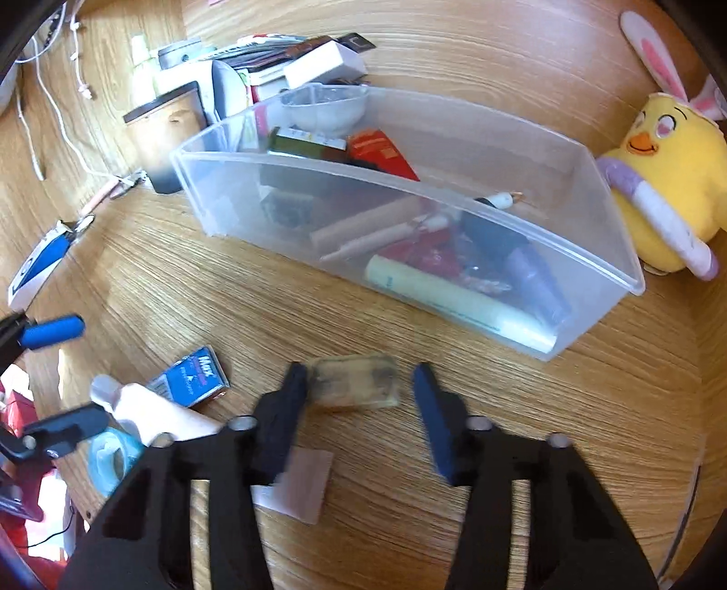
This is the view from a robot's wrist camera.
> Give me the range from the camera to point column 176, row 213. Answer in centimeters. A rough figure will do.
It's roughly 23 centimeters from the lens.
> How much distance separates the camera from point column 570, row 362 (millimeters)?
About 123 millimeters from the camera.
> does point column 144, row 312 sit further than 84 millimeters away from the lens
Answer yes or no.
Yes
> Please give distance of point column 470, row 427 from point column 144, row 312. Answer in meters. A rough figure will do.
I'd say 0.21 meters.
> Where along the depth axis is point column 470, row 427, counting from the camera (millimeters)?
About 73 millimeters from the camera.
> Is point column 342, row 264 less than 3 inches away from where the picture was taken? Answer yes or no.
No
